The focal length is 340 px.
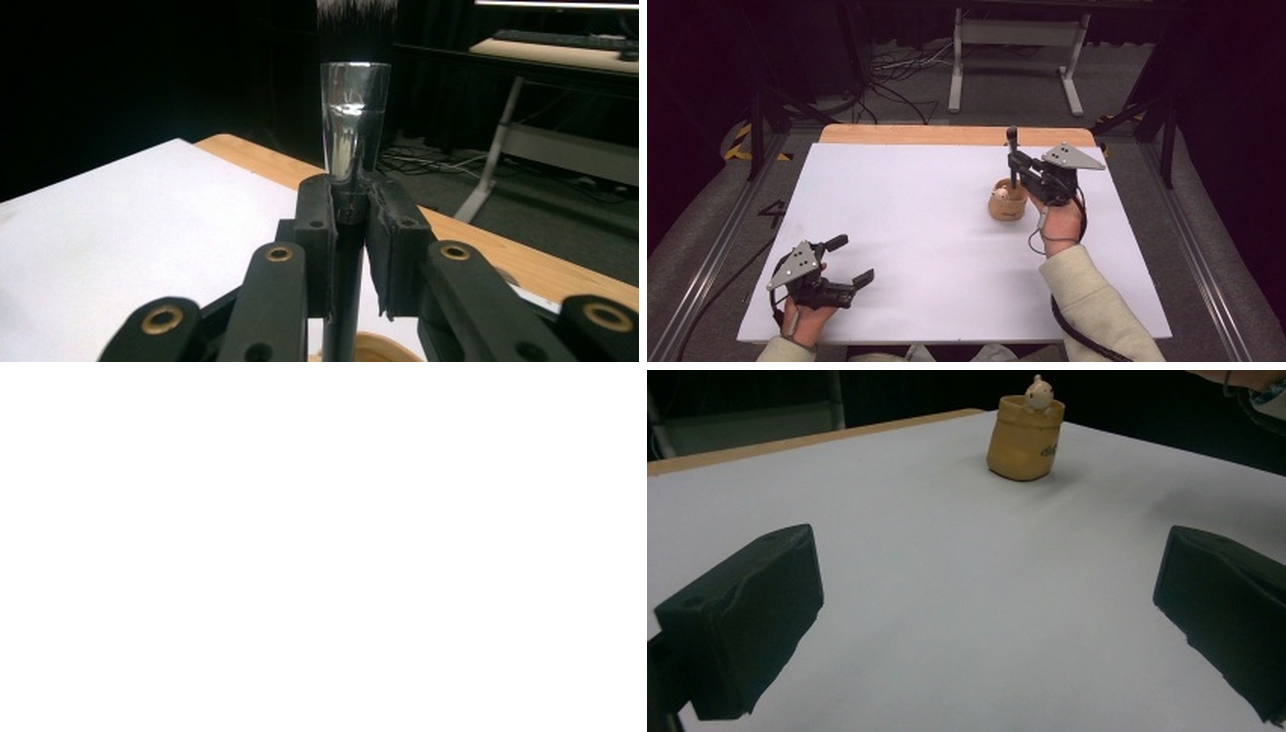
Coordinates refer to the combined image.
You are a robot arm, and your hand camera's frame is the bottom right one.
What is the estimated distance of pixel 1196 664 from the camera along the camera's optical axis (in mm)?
192

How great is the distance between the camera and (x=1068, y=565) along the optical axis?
26.3 centimetres

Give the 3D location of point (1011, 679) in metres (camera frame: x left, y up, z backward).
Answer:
(-0.023, -0.066, -0.175)

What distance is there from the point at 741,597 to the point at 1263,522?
0.463m

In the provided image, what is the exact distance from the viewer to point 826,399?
1.673 metres

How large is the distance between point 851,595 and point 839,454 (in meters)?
0.260

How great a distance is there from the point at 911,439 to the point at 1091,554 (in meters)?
0.314

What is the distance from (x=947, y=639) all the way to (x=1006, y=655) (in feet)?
0.110

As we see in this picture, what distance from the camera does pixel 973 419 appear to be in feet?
1.989

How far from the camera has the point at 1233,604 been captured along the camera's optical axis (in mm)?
69

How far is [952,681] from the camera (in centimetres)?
17.1

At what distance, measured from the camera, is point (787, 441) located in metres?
0.485

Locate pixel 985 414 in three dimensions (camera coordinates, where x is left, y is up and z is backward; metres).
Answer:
(-0.036, 0.258, -0.645)

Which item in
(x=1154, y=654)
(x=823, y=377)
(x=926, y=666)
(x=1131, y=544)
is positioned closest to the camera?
(x=926, y=666)

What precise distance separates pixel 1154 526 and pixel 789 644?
340mm

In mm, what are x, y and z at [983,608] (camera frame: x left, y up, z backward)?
(-11, -36, -217)

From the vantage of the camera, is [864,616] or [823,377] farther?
[823,377]

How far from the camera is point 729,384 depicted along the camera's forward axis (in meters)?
1.455

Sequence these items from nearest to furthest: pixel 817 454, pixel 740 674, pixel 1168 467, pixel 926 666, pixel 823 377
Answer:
pixel 740 674 → pixel 926 666 → pixel 817 454 → pixel 1168 467 → pixel 823 377

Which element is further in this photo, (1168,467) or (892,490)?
(1168,467)

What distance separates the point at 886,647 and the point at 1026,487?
10.03 inches

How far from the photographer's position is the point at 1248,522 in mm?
355
